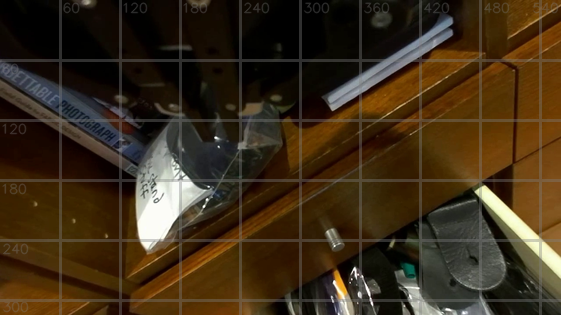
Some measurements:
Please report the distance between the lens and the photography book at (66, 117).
The distance between the lens and the photography book at (66, 117) is 11.7 inches.
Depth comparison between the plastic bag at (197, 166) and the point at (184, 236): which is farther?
Seen from the camera, of the plastic bag at (197, 166) and the point at (184, 236) the further one is the point at (184, 236).
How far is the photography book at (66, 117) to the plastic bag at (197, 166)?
Taking depth into account, the photography book at (66, 117) and the plastic bag at (197, 166) are 6.4 inches apart.
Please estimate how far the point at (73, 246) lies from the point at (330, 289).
The distance separating the point at (73, 246) and the point at (330, 289) is roughly 9.8 inches.
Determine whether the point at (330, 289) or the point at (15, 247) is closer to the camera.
Depth-wise, of the point at (330, 289) and the point at (15, 247), the nearer is the point at (15, 247).
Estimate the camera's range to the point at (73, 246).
Relative to the camera, the point at (73, 246) sits at a depth of 9.9 inches.
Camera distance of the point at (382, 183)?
By my estimate, the point at (382, 183) is 10.6 inches from the camera.
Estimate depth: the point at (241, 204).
The range from the camera to the point at (241, 204) is 10.4 inches.
